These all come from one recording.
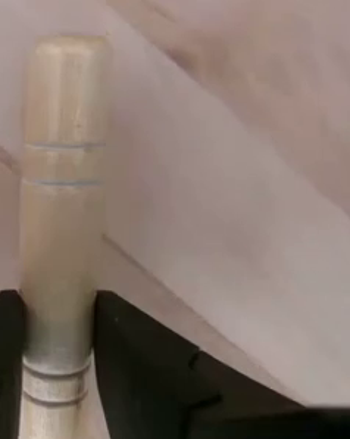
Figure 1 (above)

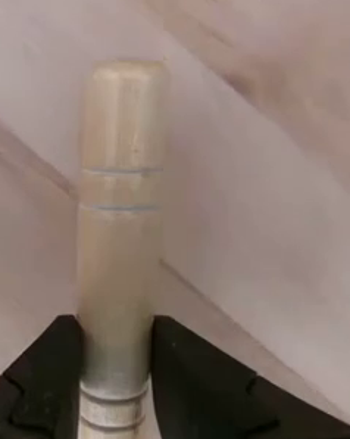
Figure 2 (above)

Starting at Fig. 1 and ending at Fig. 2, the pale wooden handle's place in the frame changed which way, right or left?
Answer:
right
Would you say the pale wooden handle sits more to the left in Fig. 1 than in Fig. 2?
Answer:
yes
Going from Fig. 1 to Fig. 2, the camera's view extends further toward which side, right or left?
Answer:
left
